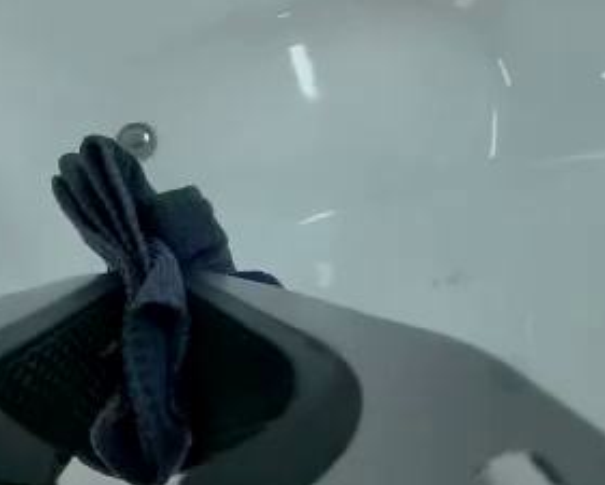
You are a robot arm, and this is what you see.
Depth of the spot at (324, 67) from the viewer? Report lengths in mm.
535 mm, roughly.
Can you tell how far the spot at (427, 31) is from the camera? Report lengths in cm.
Depth: 58.5 cm.
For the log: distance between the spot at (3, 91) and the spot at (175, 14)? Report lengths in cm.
About 29.8 cm apart.
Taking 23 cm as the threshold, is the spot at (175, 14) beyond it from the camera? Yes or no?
yes
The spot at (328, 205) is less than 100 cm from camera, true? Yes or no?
yes
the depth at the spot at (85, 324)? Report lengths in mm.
Estimated at 79 mm.
